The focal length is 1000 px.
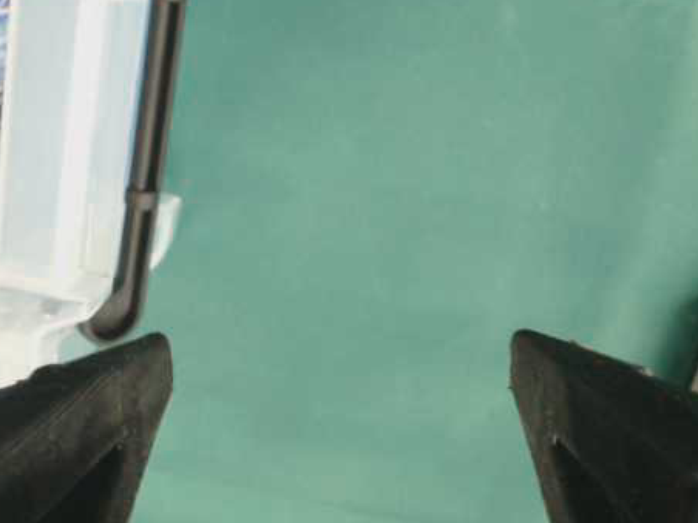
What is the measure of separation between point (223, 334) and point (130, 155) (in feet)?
0.465

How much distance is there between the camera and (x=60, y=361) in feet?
0.872

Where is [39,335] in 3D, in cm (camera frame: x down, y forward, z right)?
(1.8, 24.0, -7.4)

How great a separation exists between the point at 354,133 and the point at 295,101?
1.00 inches

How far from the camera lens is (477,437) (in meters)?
0.426

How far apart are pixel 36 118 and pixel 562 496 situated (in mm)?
145

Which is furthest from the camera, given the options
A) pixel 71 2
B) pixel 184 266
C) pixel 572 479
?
pixel 184 266

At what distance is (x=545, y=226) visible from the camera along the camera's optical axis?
39.2cm

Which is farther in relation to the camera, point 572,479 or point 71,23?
point 71,23

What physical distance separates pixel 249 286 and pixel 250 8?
0.110 metres

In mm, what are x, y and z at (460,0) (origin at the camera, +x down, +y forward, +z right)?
(-94, 367, 40)

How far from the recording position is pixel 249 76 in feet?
1.250

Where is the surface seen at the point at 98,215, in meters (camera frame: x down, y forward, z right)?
(-0.011, 0.236, -0.059)

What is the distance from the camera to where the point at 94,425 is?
0.130m

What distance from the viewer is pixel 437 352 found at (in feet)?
1.361

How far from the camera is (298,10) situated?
37.2cm

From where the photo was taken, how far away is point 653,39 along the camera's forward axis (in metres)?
0.366

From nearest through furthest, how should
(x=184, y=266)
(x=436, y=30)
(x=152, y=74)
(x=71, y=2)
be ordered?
(x=71, y=2) < (x=152, y=74) < (x=436, y=30) < (x=184, y=266)

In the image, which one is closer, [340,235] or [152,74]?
[152,74]

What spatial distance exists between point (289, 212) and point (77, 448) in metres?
0.277

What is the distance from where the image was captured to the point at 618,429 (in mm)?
113

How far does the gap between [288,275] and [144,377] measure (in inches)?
10.02
